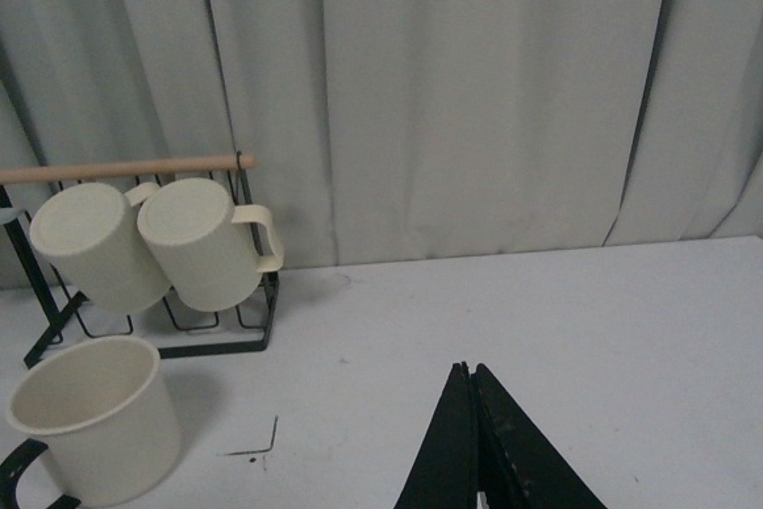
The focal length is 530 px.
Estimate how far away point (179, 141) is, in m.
0.510
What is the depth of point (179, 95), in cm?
48.4
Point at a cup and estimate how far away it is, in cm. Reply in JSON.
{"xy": [84, 430], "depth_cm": 31.7}
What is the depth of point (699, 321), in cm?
53.2
